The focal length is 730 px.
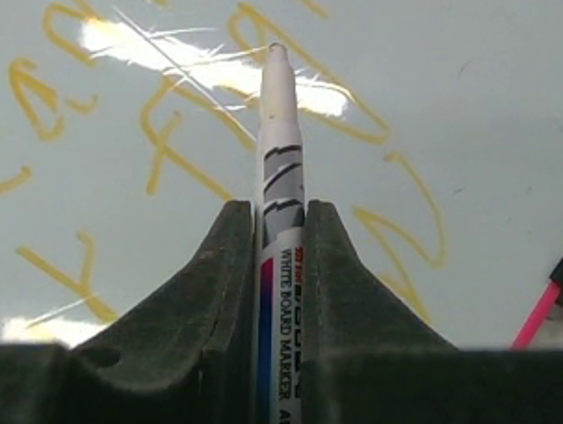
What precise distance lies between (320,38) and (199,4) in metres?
0.05

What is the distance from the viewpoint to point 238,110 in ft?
1.01

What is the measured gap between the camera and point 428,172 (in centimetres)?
31.0

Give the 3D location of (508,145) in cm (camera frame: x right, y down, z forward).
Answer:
(9.9, -2.9, 31.2)

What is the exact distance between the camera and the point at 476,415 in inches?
1.34

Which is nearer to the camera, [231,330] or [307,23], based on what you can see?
[231,330]

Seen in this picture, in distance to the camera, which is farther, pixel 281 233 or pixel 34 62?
pixel 34 62

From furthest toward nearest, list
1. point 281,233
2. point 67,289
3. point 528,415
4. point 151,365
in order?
point 67,289 > point 281,233 > point 151,365 > point 528,415

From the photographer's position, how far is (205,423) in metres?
0.07

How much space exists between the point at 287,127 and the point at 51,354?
4.38 inches

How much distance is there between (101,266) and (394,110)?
0.453 ft

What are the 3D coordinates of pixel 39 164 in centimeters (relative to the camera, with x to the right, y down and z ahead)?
(-9.9, -2.0, 30.3)

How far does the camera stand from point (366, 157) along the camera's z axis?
0.31m

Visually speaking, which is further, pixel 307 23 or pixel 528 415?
pixel 307 23

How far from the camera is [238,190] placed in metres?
0.31

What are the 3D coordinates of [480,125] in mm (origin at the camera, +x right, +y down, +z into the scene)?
(87, -38, 312)

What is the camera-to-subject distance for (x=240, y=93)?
30.9cm

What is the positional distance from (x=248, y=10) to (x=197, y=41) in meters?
0.03

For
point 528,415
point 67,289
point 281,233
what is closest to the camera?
point 528,415

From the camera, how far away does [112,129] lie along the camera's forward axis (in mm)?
306

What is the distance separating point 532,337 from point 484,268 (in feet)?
0.11

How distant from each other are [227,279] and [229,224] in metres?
0.03

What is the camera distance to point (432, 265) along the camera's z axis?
0.31 metres
